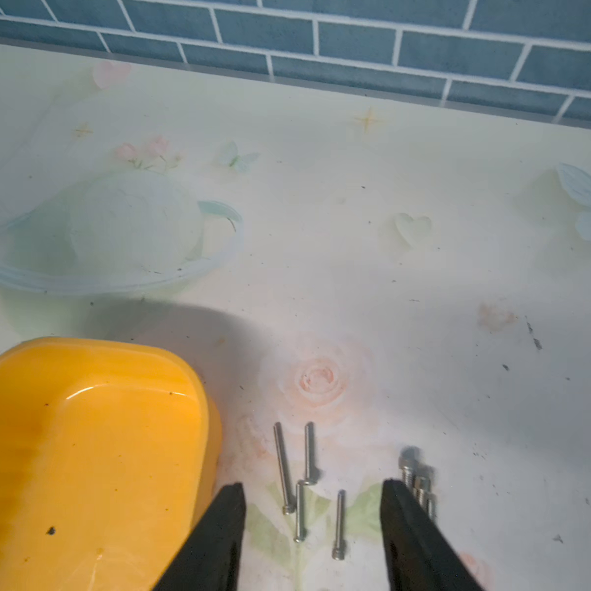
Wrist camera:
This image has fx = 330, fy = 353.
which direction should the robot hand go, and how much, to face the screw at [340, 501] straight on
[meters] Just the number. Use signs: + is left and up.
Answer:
(-0.02, -0.13)
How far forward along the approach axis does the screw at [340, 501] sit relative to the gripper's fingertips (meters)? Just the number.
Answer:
0.09
